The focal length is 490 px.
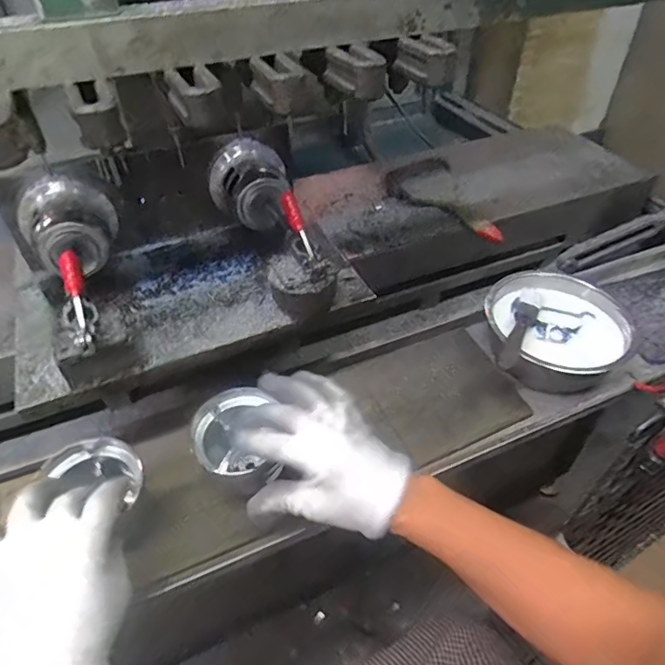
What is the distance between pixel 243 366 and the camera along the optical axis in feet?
2.274

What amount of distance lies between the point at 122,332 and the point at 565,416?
47.7cm

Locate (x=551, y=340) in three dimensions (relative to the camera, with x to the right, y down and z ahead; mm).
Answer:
(262, 10, 588)

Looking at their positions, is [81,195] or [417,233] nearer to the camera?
[81,195]

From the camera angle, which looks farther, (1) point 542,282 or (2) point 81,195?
(1) point 542,282

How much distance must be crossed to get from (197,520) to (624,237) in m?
0.765

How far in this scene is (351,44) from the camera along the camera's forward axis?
15.72 inches

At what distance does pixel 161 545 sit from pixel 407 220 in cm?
50.7

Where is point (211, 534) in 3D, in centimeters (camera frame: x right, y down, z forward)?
(-11.7, 19.5, 47.4)

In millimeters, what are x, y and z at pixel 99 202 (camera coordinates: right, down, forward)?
(-251, -141, 529)

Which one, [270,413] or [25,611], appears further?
[270,413]

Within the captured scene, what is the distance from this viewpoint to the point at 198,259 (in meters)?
0.574

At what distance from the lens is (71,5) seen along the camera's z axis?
0.326m

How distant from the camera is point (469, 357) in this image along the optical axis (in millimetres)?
624

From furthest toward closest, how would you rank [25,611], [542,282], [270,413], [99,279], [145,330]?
1. [542,282]
2. [99,279]
3. [145,330]
4. [270,413]
5. [25,611]

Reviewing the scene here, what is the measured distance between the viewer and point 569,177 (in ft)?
2.619

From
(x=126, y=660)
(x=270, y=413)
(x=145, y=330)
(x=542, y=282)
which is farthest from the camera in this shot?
(x=126, y=660)

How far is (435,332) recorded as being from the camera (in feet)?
2.094

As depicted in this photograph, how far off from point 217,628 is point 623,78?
206.0 centimetres

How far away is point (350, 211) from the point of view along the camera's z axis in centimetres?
73.7

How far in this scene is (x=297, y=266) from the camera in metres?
0.481

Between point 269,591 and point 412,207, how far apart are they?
0.910 metres

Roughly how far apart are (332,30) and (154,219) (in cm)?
29.7
